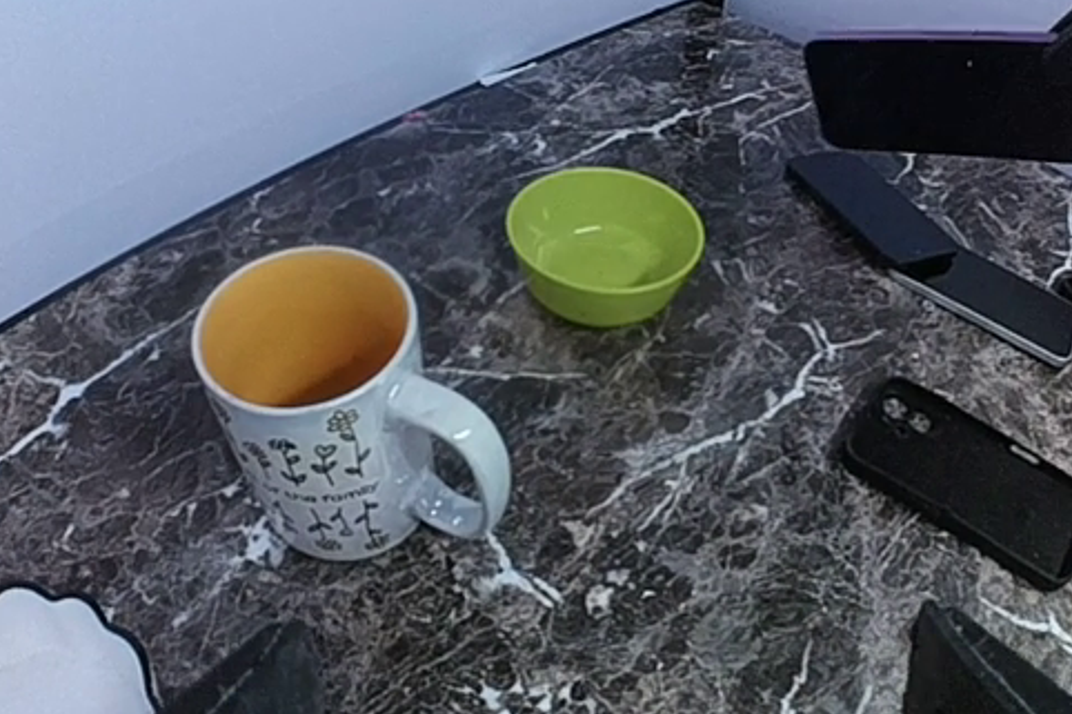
1. In terms of the image's left and right, which way does the green bowl @ (x=608, y=239) go to reach the phone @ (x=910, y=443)?
Right
2. The phone is the goal: which vertical direction on screen gets the green bowl @ (x=608, y=239) there?
Down
3. To get to the white scalloped dish @ (x=25, y=688) in this view, which way must the phone slide, left or right?
Left
4. Seen from the camera, does the phone have to move closer or farther to get over to the white scalloped dish @ (x=25, y=688)?
Closer
